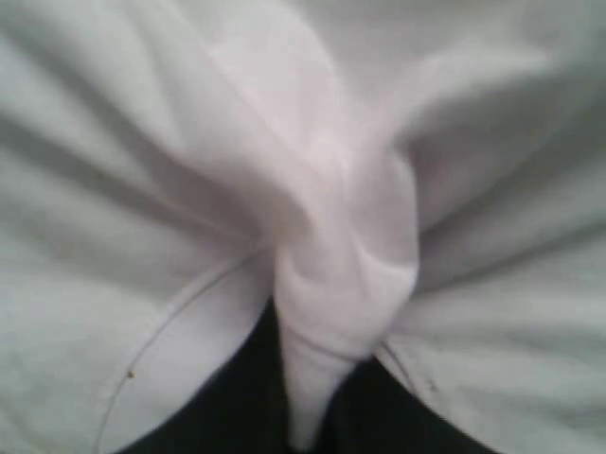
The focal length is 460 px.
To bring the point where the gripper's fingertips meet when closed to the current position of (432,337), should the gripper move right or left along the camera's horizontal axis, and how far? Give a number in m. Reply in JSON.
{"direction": "right", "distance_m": 0.030}

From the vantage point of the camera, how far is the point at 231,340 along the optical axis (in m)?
0.115

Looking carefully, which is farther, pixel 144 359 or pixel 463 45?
pixel 144 359

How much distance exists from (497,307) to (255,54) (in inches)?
3.15

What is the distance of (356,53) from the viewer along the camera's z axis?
0.096 meters

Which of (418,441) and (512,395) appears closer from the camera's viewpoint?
(418,441)

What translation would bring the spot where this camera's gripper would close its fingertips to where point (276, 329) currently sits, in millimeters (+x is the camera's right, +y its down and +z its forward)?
(-7, -6, -24)

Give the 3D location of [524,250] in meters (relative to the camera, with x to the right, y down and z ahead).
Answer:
(0.050, 0.010, 0.106)

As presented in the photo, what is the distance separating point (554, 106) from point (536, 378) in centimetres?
6.6

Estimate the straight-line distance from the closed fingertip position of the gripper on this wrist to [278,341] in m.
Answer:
0.030

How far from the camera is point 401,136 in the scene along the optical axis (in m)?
0.097

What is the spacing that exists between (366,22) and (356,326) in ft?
0.201

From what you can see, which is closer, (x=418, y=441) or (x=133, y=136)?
(x=418, y=441)

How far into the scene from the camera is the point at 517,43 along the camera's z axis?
0.091m

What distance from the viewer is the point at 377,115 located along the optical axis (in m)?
0.098

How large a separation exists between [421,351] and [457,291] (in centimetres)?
1.7

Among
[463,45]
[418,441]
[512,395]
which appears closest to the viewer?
[418,441]

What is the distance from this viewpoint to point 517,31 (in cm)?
9.1

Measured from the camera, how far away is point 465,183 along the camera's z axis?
0.331 ft

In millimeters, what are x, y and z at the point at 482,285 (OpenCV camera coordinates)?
(43, 19, 111)

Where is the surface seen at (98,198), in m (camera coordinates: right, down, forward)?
(-0.047, -0.002, 0.108)

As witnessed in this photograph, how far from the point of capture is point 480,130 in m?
0.096

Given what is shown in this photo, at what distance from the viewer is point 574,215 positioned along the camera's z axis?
10.2cm

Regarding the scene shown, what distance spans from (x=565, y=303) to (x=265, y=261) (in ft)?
0.232

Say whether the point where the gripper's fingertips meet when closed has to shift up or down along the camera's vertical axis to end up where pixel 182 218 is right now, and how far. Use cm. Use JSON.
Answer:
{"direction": "up", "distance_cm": 2.9}

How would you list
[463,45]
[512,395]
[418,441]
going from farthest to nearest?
1. [512,395]
2. [463,45]
3. [418,441]

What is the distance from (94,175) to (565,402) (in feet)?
0.405
